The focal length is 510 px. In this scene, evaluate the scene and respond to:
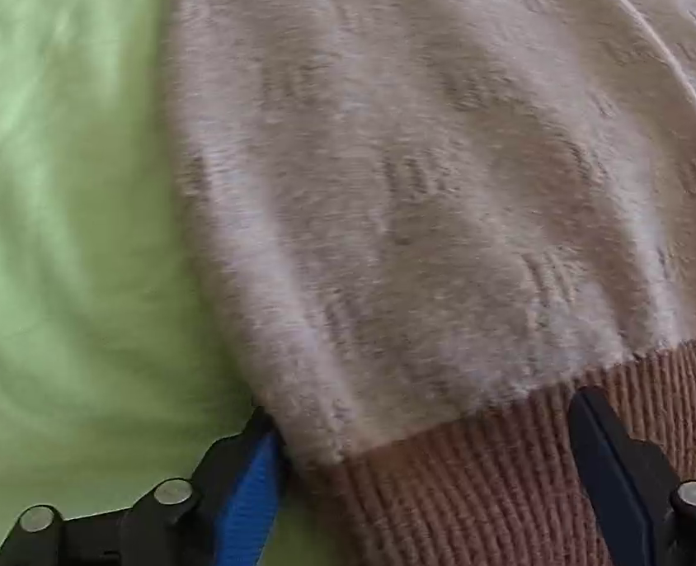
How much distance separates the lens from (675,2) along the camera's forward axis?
236 millimetres

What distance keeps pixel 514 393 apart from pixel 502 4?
14.5 cm

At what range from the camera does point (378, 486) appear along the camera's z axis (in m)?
0.11

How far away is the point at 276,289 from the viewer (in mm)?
123

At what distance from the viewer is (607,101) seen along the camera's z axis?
0.510 ft

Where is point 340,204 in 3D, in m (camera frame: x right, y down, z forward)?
(-0.002, -0.021, 0.137)

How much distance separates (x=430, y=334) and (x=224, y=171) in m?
0.07

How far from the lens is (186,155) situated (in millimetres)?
135

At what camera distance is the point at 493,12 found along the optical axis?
6.52 inches

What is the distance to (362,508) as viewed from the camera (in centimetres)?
10.7

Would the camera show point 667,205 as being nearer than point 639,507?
No

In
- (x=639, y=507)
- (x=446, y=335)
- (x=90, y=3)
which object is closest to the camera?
(x=639, y=507)

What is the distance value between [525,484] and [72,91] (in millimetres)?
166

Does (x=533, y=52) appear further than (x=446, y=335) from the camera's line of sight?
Yes

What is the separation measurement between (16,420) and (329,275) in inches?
3.42

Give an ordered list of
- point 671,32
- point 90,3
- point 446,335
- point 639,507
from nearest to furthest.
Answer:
1. point 639,507
2. point 446,335
3. point 90,3
4. point 671,32

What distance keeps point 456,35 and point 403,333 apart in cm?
10.8

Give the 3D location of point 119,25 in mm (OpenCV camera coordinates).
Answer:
(-80, -82, 143)

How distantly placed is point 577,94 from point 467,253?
75 millimetres

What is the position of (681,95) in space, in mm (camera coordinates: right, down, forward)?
(126, -73, 156)

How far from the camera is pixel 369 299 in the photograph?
126 mm

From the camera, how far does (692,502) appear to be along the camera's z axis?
6.2cm
